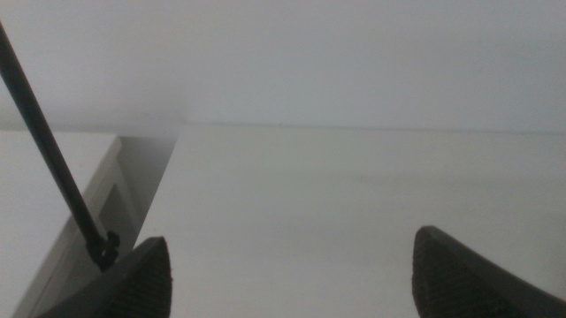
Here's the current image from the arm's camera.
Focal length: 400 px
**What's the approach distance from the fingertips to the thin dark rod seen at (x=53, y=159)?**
0.308 m

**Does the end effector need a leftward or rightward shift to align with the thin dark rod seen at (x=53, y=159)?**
left

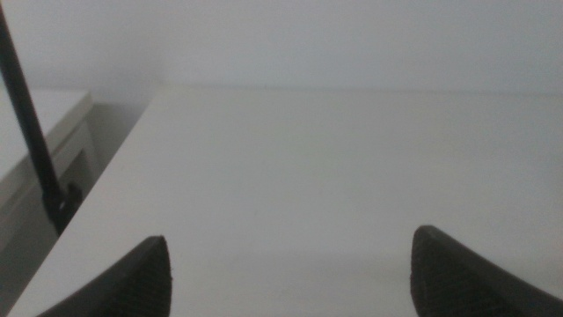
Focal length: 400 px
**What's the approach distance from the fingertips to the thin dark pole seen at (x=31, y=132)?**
0.312 m

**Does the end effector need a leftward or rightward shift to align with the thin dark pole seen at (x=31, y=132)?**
left

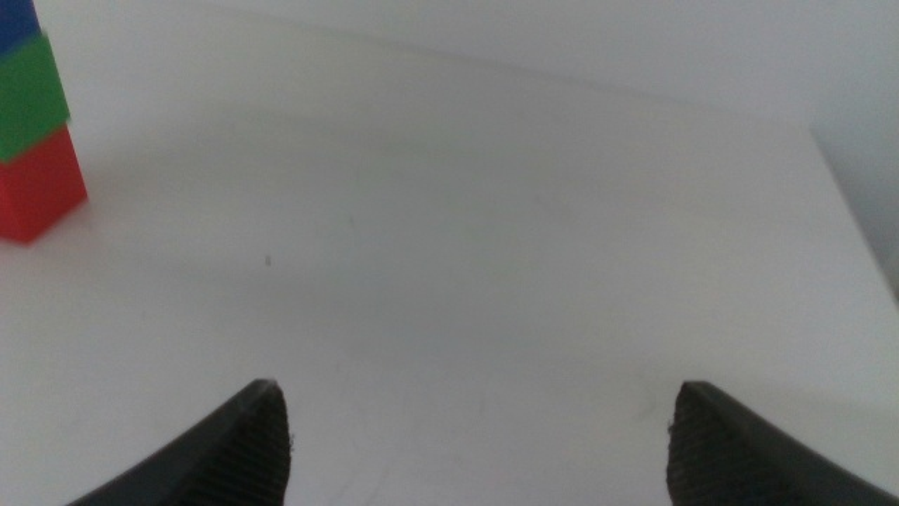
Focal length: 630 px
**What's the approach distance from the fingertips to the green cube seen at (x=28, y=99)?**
0.223 m

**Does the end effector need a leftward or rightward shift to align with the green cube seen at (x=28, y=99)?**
left

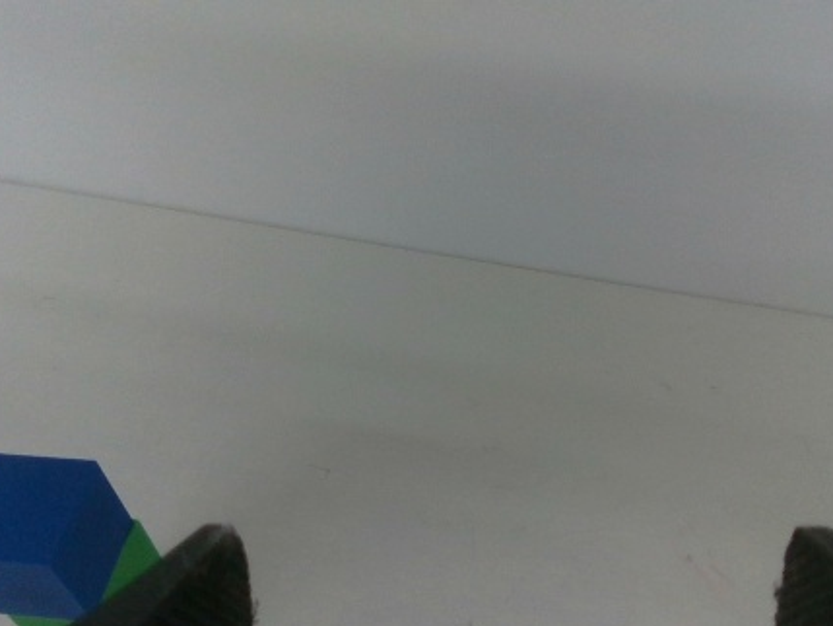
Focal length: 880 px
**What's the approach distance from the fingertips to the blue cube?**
0.219 m

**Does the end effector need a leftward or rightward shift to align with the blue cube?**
left

